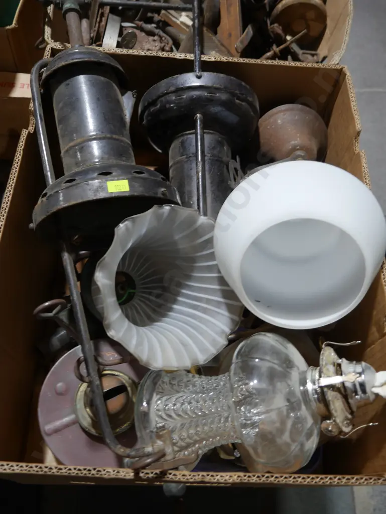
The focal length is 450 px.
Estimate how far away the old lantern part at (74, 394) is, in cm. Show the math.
Edges: (97, 339), (97, 467)
Real size ≈ 14.5 cm
Apparent size = 467 - 339 = 128 px
Depth = focal length × real size / apparent size = 450 × 14.5 / 128 = 51.0 cm
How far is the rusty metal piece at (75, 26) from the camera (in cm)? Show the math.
Edges: (70, 10), (77, 46)
Real size ≈ 5.1 cm
Apparent size = √((77 - 70)² + (46 - 10)²) = 37 px
Depth = focal length × real size / apparent size = 450 × 5.1 / 37 = 62.0 cm
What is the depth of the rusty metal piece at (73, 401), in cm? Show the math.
Edges: (96, 340), (95, 467)
Real size ≈ 14.4 cm
Apparent size = √((96 - 95)² + (467 - 340)²) = 127 px
Depth = focal length × real size / apparent size = 450 × 14.4 / 127 = 51.0 cm
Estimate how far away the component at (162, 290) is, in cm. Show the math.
Edges: (167, 205), (167, 370)
Real size ≈ 18.1 cm
Apparent size = 370 - 205 = 165 px
Depth = focal length × real size / apparent size = 450 × 18.1 / 165 = 49.4 cm
